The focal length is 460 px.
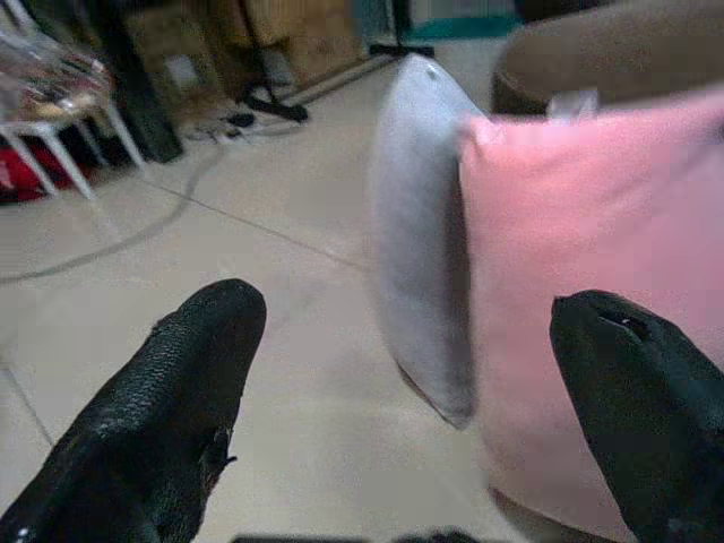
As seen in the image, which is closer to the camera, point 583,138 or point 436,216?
point 583,138

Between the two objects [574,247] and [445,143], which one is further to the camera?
[445,143]

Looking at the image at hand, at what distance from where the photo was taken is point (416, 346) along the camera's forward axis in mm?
606

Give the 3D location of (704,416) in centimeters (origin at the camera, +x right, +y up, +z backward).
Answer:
(4.5, -2.0, -6.3)

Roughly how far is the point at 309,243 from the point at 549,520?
689 millimetres

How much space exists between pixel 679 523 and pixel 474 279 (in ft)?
1.124

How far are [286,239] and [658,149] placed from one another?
847 millimetres

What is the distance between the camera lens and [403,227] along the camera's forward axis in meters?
0.520

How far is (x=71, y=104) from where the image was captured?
4.273ft

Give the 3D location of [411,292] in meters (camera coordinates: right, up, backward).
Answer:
(0.050, -0.028, -0.563)

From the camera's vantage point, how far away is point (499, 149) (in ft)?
1.143

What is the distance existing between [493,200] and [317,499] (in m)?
0.452

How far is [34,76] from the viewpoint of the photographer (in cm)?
125.1

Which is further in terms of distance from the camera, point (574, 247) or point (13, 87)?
point (13, 87)

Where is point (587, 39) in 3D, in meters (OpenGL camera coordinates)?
(0.232, 0.246, -0.494)

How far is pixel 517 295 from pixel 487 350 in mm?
70

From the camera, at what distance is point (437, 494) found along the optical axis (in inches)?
22.34

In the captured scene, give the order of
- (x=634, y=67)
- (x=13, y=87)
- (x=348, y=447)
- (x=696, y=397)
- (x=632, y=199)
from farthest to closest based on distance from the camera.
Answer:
(x=13, y=87) > (x=348, y=447) > (x=634, y=67) > (x=632, y=199) > (x=696, y=397)

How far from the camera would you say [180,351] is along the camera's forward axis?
6.8 cm

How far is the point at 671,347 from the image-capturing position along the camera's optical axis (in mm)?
71

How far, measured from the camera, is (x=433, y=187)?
0.485 metres

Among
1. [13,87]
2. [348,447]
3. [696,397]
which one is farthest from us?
[13,87]

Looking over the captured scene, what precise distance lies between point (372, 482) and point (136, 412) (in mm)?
595
